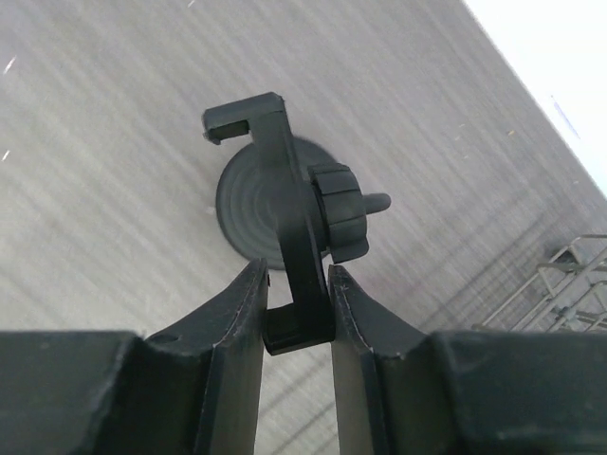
Q: Distance of the point at (544, 299) from the lens in m? Tell me briefly.
A: Approximately 0.392 meters.
Q: Distance of the point at (187, 294) from the lens in m? Tell me briefly.
A: Approximately 0.297 meters.
Q: Distance of the point at (374, 163) from the lens in m? Tell me briefly.
A: Approximately 0.344 meters.
Q: Distance of the point at (218, 181) from the lens in m? Tell me briefly.
A: Approximately 0.306 meters.
Q: Distance of the point at (340, 271) from the lens in m? Tell me briefly.
A: Approximately 0.128 meters.
